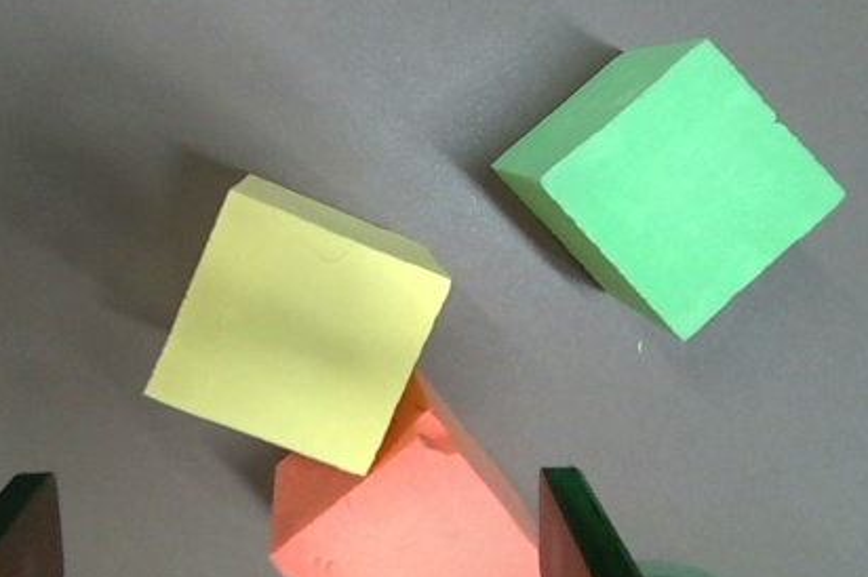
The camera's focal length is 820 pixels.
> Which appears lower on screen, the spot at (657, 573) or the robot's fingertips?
The spot at (657, 573).
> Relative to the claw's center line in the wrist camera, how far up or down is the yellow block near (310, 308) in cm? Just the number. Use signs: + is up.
2
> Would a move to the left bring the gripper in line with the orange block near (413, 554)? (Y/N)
N.
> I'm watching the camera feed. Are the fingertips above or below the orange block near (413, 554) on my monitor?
Above.
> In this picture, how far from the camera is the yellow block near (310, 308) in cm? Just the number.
21
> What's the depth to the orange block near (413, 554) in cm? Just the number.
22
